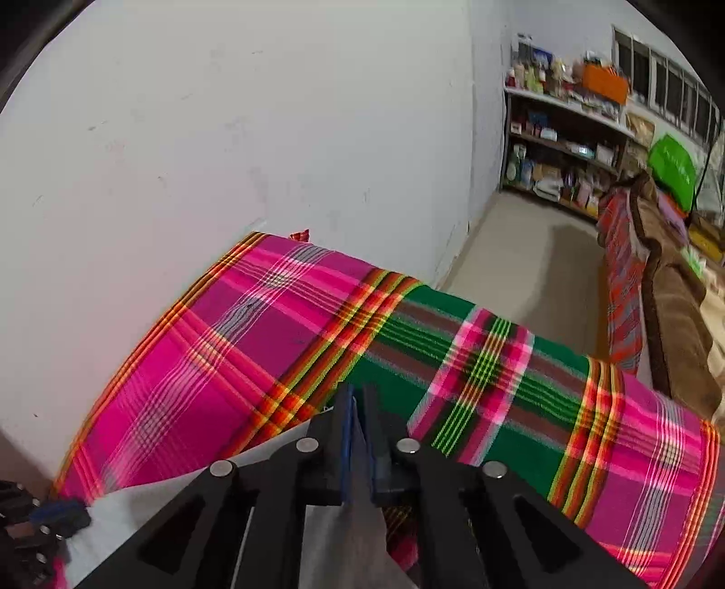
How far into the scene is the surface at (545, 266), counting from the camera (cm)? Roughly is fine. Digits only.
107
please estimate depth for the surface at (241, 298)
I need it in cm. Roughly is fine. Digits only.
26
How far does the camera sit from the surface at (249, 276) (cm)? Roughly is fine. Digits only.
27
Measure the straight-line distance from the surface at (350, 154) to the surface at (249, 276). I need it in cm. Roughly is fine. Digits only.
29
How far from the camera would you say the surface at (350, 154) is (cm)? Roughly is fine. Digits only.
41
I'd like to know the distance between the surface at (272, 282) and the surface at (529, 251). I need it in cm. Roughly is fine. Digits only.
129
